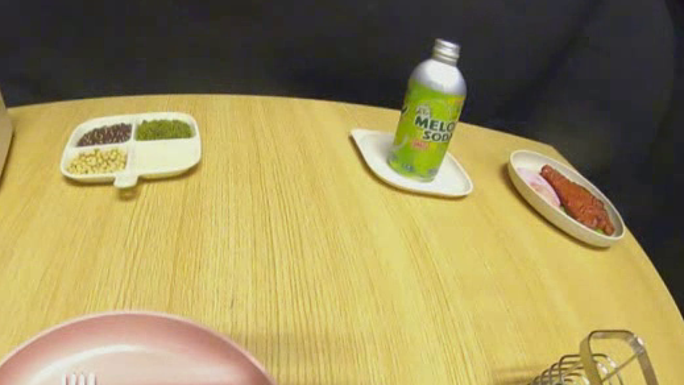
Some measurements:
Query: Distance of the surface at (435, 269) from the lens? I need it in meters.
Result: It's roughly 0.392 meters from the lens.
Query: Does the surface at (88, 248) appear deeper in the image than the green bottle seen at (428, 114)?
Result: No
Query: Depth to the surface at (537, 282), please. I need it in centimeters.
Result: Estimated at 41.6 centimeters.
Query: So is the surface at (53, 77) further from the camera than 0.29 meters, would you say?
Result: Yes
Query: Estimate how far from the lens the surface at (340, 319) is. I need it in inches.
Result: Somewhere near 12.5 inches.
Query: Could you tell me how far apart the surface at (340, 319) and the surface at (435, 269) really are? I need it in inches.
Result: approx 4.7 inches
